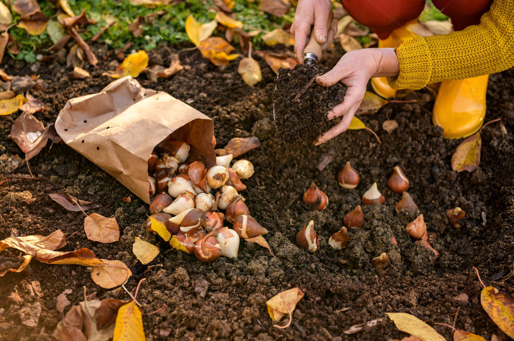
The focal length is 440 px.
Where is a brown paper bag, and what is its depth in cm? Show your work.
Pixel: (132, 130)
Endpoints: (56, 124), (212, 136)
Apparent span = sqrt((212 - 56)^2 + (136 - 124)^2) = 156 px
Physical span: about 25.0 cm
Depth = focal length * physical span / apparent span = 440 * 25.0 / 156 = 70.5 cm
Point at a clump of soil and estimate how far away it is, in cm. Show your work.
Pixel: (304, 107)
Endpoints: (295, 146), (312, 66)
Apparent span = sqrt((312 - 295)^2 + (146 - 66)^2) = 82 px
Physical span: about 12.5 cm
Depth = focal length * physical span / apparent span = 440 * 12.5 / 82 = 67.1 cm
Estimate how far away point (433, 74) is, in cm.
72.7
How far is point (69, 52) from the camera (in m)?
0.93
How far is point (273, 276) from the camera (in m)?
0.62
